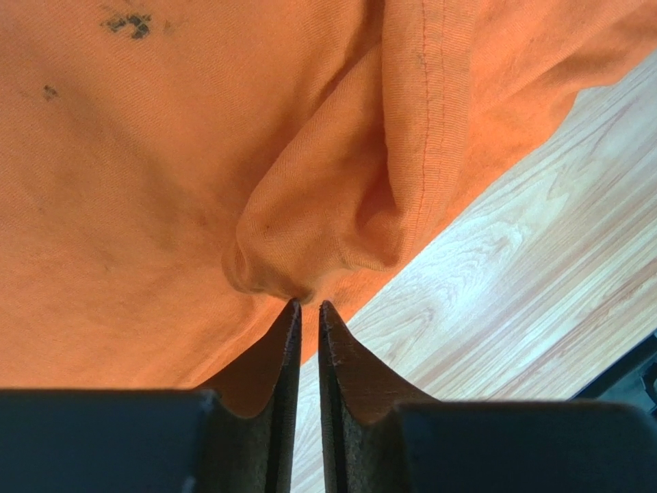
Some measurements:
Query: depth from camera for the orange t-shirt at (124, 155)
[m]
Result: ~0.125 meters
Query: depth from camera for the spot at (436, 330)
[m]
Result: ~0.230 meters
Query: depth from camera for the spot at (515, 301)
[m]
Result: ~0.243 meters
Query: depth from camera for the spot at (614, 182)
[m]
Result: ~0.227 meters
Query: depth from camera for the spot at (36, 56)
[m]
Result: ~0.103 meters
Query: depth from camera for the spot at (119, 306)
[m]
Result: ~0.150 meters
Query: Estimate the real-world distance between the spot at (515, 301) and the orange t-shirt at (124, 155). [m]
Result: ~0.206 meters
